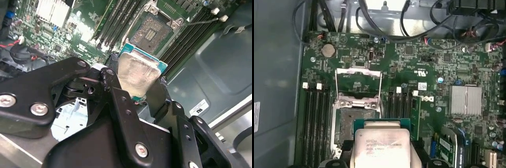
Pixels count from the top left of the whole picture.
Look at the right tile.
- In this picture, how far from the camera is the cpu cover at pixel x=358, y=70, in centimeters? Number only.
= 30.4
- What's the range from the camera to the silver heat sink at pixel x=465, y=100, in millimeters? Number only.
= 291
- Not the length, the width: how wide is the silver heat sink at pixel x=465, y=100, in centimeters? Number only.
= 4.7
